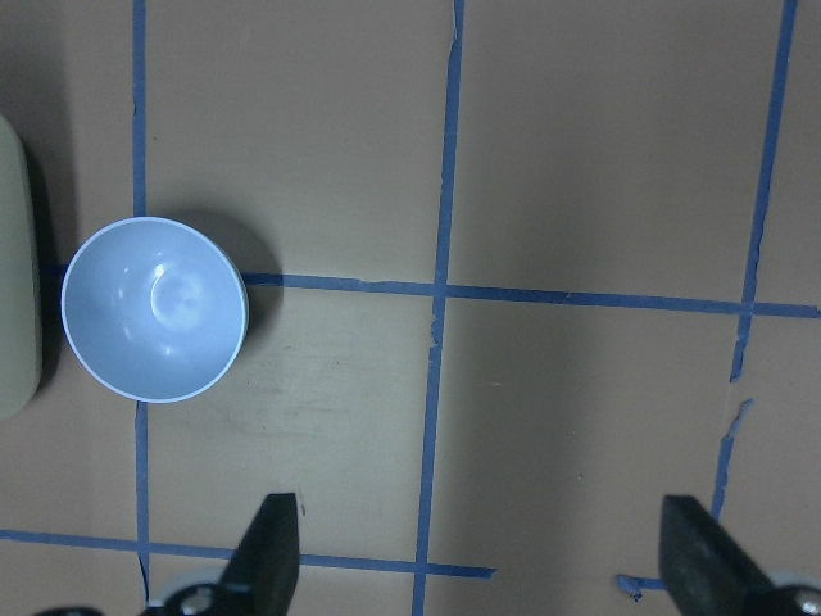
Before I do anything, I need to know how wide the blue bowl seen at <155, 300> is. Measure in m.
Maybe 0.136 m.

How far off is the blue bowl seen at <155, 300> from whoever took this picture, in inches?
It's 18.9 in away.

